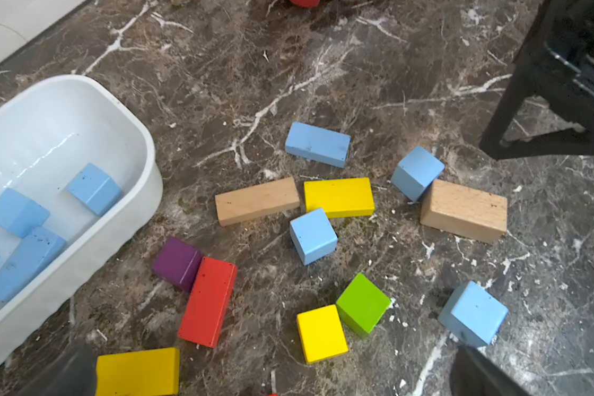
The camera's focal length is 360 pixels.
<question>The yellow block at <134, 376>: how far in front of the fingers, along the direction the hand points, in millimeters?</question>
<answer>approximately 105 millimeters</answer>
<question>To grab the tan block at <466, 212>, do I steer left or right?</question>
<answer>right</answer>
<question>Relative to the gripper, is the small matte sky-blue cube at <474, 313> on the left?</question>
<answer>no</answer>
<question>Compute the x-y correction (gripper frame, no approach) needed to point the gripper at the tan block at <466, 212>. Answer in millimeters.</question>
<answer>right: 158 millimeters / down: 79 millimeters</answer>
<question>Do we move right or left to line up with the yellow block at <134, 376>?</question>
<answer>left</answer>
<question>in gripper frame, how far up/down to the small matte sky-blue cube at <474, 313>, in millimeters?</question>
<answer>down: 119 millimeters</answer>
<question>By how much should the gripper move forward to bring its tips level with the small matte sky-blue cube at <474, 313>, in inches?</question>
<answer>approximately 4.7 inches</answer>
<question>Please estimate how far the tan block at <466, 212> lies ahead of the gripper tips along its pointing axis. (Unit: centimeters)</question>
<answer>approximately 18.0 centimeters</answer>
